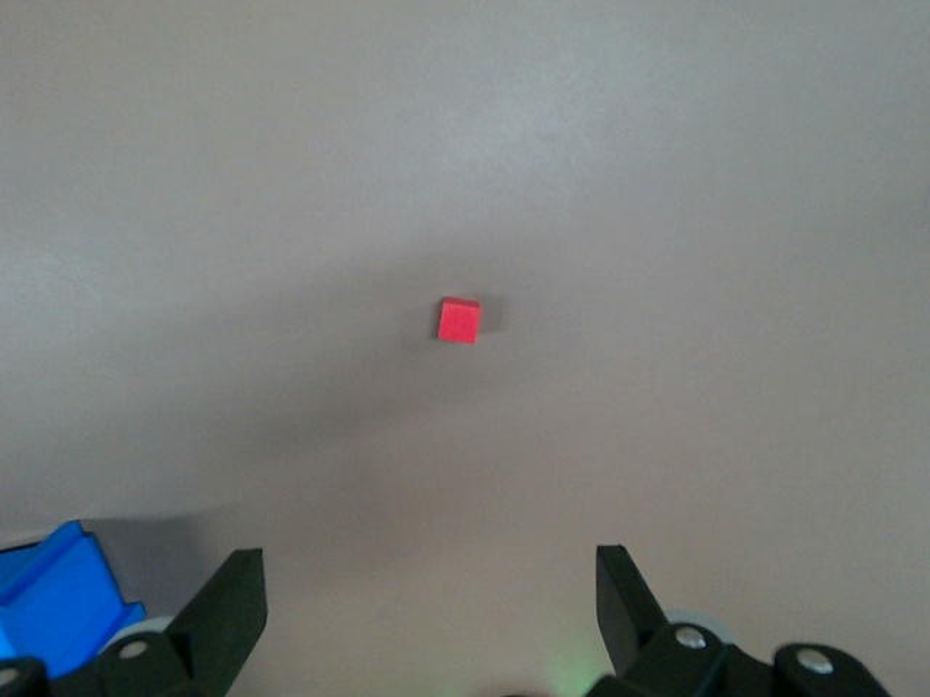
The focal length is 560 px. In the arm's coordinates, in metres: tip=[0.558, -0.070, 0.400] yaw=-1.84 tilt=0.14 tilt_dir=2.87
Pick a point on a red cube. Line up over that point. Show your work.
Red cube: pixel (459, 320)
Going straight down, the gripper lands at: (453, 309)
Error right in the image ≈ 0.006 m
Error up in the image ≈ -0.010 m
Image right, in the arm's axes = (cos(yaw), sin(yaw)) = (cos(-1.84), sin(-1.84)) = (-0.266, -0.964)
Image up, in the arm's axes = (-sin(yaw), cos(yaw)) = (0.964, -0.266)
Move = error right × image right + error up × image up = 0.006 × (-0.266, -0.964) + (-0.010) × (0.964, -0.266) = (-0.011, -0.003) m
Goal = tip + move = (0.558, -0.070) + (-0.011, -0.003) = (0.547, -0.073) m
Distance to move = √((-0.011)² + (-0.003)²) = 0.011 m
Lined up before the move (within 0.02 m)? 0.011 < 0.02, so yes
